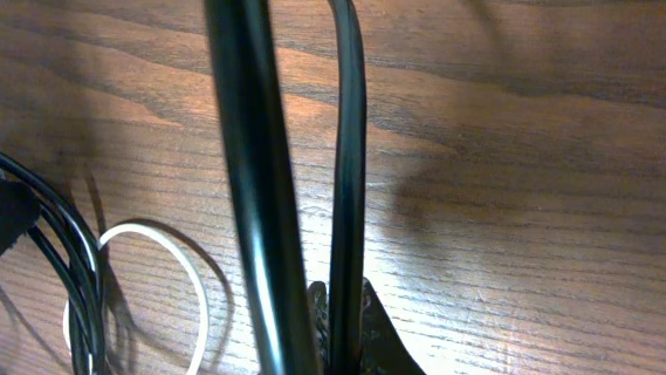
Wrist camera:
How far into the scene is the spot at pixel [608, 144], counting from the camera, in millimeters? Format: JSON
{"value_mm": 108}

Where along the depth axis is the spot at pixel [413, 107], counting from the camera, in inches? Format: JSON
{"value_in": 4.8}

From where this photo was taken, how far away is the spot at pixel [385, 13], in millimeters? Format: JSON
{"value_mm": 120}

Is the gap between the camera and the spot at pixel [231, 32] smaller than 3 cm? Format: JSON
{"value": false}

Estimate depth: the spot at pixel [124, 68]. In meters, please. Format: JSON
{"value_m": 0.148}

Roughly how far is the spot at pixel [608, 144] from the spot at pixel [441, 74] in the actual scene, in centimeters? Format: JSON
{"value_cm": 5.1}

